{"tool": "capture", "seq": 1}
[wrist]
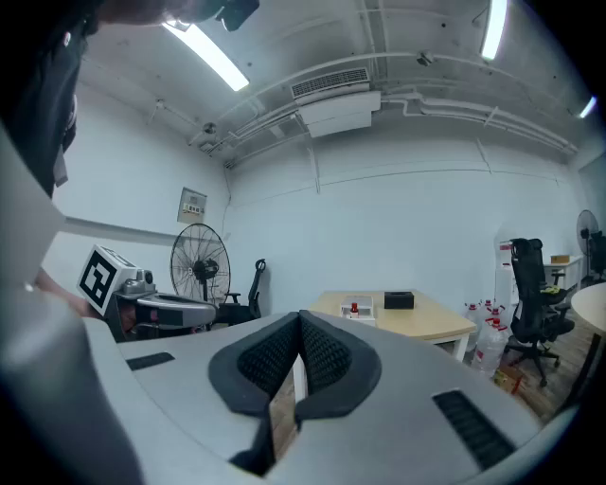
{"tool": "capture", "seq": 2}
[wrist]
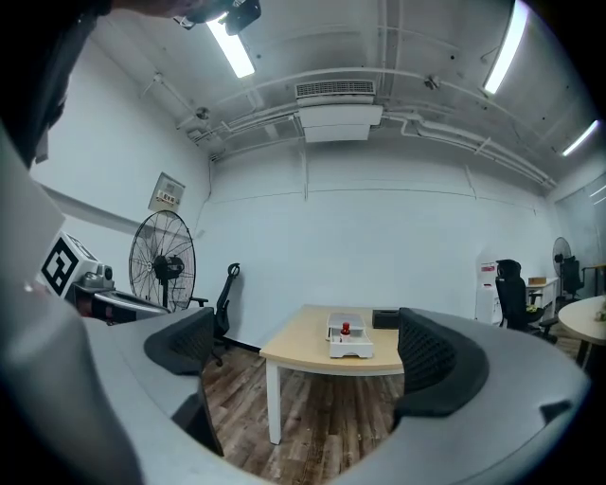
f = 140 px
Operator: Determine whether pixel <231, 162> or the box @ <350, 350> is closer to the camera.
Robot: box @ <350, 350>
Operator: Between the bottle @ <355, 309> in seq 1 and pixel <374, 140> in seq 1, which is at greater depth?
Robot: pixel <374, 140> in seq 1
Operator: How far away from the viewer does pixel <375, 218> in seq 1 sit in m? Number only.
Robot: 1.55
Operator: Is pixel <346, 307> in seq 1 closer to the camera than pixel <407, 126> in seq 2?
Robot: yes
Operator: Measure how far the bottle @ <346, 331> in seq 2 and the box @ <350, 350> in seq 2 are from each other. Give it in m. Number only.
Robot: 0.11
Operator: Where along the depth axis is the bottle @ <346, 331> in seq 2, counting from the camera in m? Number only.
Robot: 0.58
